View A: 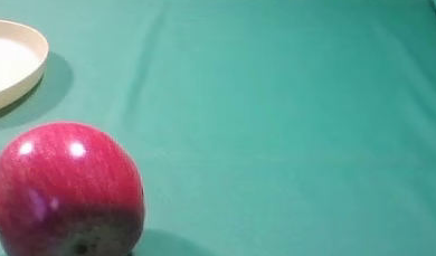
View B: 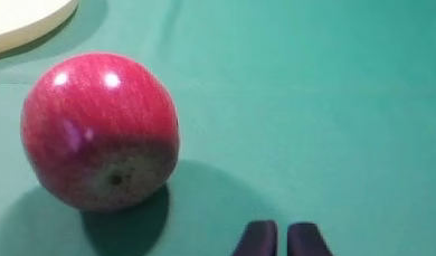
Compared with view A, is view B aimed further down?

yes

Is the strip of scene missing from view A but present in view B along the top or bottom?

bottom

